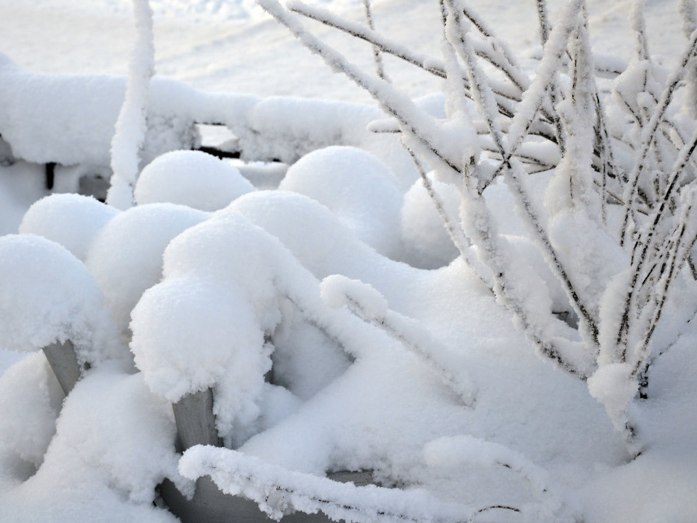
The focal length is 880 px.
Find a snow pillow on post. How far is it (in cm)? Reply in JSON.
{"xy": [35, 303], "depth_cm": 137.0}
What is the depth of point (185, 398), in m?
1.308
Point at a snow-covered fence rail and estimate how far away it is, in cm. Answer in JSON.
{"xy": [97, 105], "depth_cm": 256.6}
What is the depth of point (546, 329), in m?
1.169
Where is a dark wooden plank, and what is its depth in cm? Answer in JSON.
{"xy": [64, 363], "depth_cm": 145.2}
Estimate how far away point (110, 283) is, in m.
1.535
